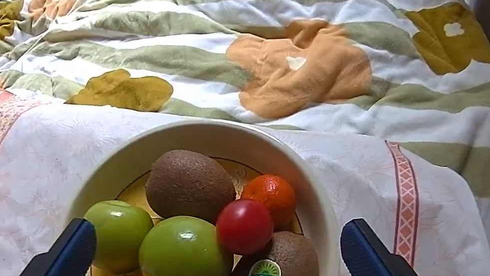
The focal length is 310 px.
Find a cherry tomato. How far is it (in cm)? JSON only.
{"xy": [245, 225], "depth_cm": 15.6}
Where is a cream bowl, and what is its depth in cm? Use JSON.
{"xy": [320, 195], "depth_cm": 18.0}
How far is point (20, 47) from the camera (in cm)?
88.6
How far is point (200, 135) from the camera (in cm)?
23.5
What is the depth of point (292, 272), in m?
0.15
